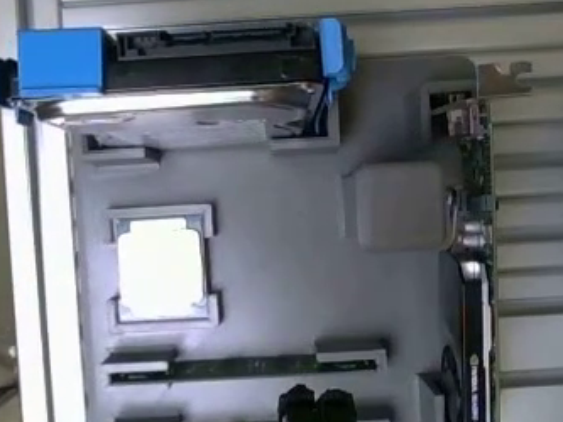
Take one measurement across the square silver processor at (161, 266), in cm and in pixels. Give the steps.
Physical size ~ 6.5 cm
Edge pixels: (158, 206), (165, 331)
Size in pixels = sqrt((165 - 158)**2 + (331 - 206)**2) = 125 px
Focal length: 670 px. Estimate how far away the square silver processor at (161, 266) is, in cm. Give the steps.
Depth = focal length * physical size / size in pixels = 670 * 6.5 / 125 = 34.8 cm
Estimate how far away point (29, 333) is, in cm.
36.5
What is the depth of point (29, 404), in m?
0.367
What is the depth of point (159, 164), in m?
0.353
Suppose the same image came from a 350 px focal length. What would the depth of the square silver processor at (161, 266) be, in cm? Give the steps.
Depth = focal length * physical size / size in pixels = 350 * 6.5 / 125 = 18.2 cm
